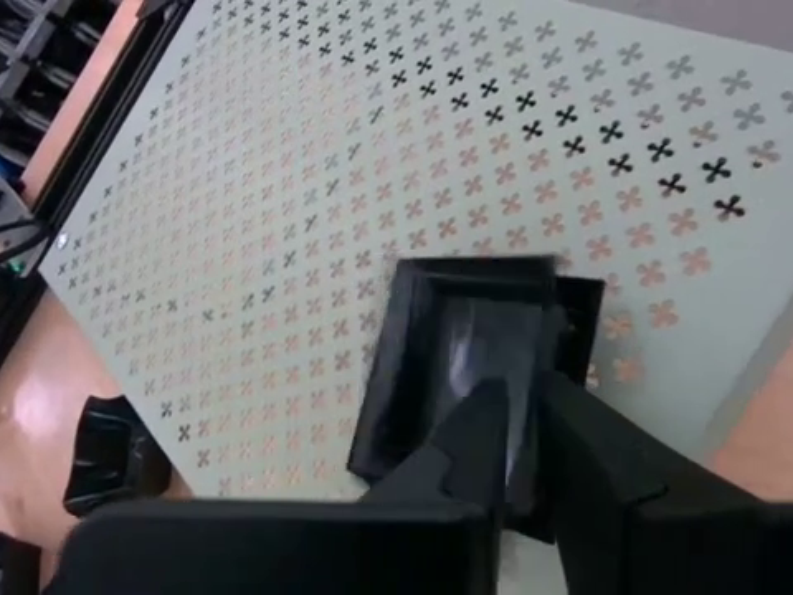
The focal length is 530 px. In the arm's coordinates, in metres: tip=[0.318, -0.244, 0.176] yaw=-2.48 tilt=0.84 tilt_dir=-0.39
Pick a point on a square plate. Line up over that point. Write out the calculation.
Square plate: pixel (463, 357)
Where the gripper would land: (574, 413)
Offset right in the picture ≈ -0.015 m
Offset up in the picture ≈ 0.009 m
Picture right, in the arm's axes = (cos(yaw), sin(yaw)) = (cos(-2.48), sin(-2.48)) = (-0.789, -0.614)
Picture up, in the arm's axes = (-sin(yaw), cos(yaw)) = (0.614, -0.789)
Move = offset right × picture right + offset up × picture up = -0.015 × (-0.789, -0.614) + 0.009 × (0.614, -0.789) = (0.017, 0.002) m
New position = tip + move = (0.318, -0.244) + (0.017, 0.002) = (0.335, -0.242) m
Distance to move = √(0.017² + 0.002²) = 0.017 m
Already lined up (within 0.02 m)? 0.017 < 0.02, so yes
